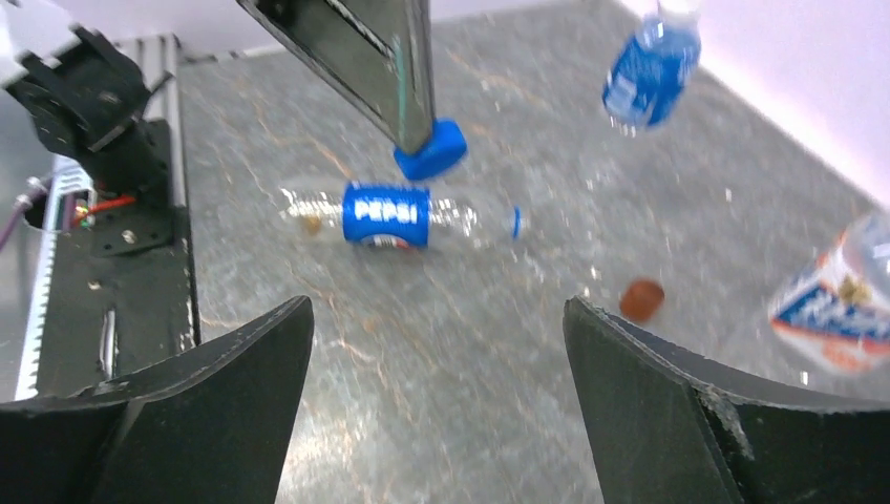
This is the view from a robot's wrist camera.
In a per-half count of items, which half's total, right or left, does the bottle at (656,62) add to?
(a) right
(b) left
(a) right

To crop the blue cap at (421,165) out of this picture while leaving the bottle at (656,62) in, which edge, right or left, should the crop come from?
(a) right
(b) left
(b) left

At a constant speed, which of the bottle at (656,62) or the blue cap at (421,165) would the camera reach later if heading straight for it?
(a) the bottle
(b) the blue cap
(a) the bottle

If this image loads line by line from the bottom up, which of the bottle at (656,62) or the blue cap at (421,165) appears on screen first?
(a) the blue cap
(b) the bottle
(a) the blue cap

